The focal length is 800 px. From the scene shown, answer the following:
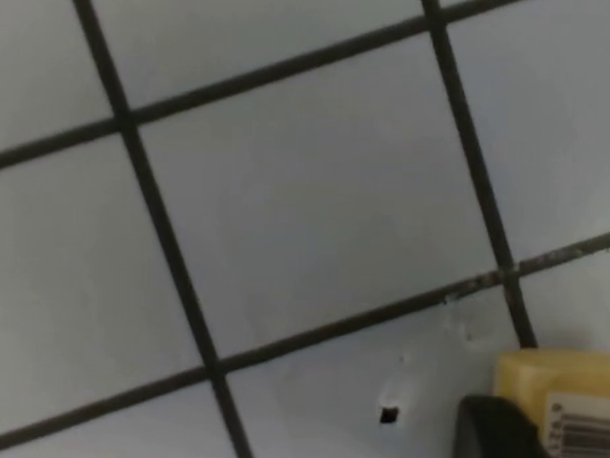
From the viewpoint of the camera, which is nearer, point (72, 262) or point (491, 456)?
point (491, 456)

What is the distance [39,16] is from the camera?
116 mm

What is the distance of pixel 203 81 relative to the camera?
0.393ft

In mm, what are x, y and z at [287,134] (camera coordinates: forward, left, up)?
(121, 3, 14)

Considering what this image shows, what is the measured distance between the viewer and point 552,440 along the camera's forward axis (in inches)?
4.38

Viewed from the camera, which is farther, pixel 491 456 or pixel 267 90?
pixel 267 90

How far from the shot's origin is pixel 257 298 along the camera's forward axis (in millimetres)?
123

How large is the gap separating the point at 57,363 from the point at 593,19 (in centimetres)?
9.6

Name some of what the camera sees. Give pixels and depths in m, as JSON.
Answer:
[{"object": "eraser", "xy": [589, 440], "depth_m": 0.111}]

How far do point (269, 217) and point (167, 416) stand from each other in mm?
35

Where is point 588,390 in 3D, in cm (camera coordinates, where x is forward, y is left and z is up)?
(11.1, -3.8, -2.2)

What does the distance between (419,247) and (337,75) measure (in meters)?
0.03

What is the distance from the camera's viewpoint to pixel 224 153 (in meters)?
0.12

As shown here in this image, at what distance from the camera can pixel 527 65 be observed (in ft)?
0.41

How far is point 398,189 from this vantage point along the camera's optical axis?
12.4 cm

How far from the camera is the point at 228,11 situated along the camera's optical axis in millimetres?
119

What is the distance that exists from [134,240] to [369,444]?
0.160 feet
